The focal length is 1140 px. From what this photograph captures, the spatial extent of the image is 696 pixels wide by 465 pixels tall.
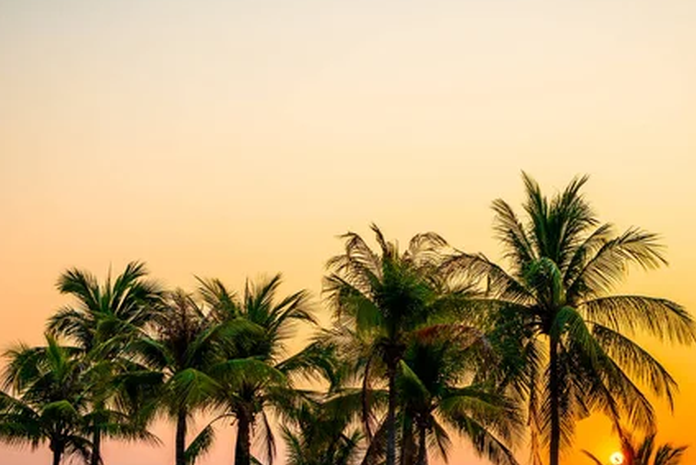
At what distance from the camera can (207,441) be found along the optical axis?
148 feet

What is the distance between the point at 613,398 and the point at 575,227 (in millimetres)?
5961

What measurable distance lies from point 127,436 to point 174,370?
7.91m

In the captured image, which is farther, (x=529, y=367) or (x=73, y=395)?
(x=73, y=395)

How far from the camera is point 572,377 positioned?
38648 millimetres

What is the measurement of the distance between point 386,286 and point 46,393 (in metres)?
19.3

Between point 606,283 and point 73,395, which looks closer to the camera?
point 606,283

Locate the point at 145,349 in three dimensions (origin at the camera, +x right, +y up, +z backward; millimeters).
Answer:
(-7312, -4213, -41482)

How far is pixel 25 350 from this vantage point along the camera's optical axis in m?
48.7

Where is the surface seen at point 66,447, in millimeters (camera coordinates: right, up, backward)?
(-11700, -8952, -47884)

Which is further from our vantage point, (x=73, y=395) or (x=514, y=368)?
(x=73, y=395)

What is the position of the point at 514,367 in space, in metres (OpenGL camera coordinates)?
(5.58, -4.51, -37.85)

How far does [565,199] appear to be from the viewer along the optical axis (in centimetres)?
3919

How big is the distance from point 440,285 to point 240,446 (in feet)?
34.6

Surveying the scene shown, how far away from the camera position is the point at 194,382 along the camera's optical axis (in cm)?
3826

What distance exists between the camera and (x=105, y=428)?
46.8 m

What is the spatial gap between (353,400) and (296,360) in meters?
3.68

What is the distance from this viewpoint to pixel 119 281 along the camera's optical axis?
4959cm

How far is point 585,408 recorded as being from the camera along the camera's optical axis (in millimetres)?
38576

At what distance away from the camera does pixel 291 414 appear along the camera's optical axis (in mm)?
41771

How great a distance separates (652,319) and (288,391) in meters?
13.3
